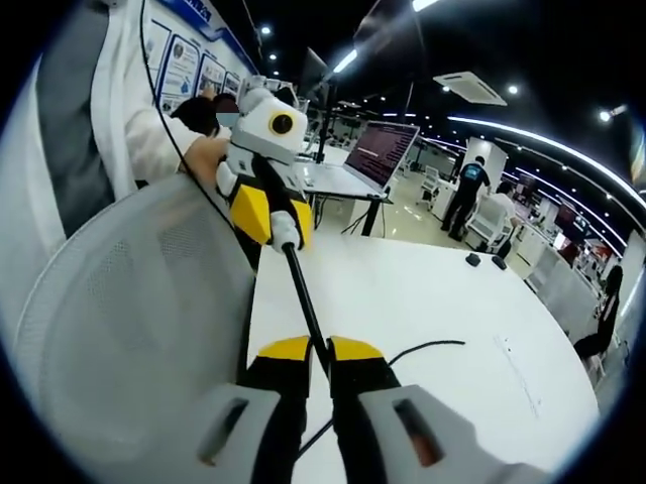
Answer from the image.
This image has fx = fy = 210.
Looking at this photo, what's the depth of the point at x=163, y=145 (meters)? approximately 0.220 meters
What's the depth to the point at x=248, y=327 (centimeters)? approximately 34.6 centimeters
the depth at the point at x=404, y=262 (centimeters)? approximately 60.4 centimeters
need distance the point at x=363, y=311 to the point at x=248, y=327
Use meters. approximately 0.223 meters
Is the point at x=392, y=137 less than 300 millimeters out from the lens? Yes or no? no
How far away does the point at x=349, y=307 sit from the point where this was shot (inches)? approximately 16.1 inches
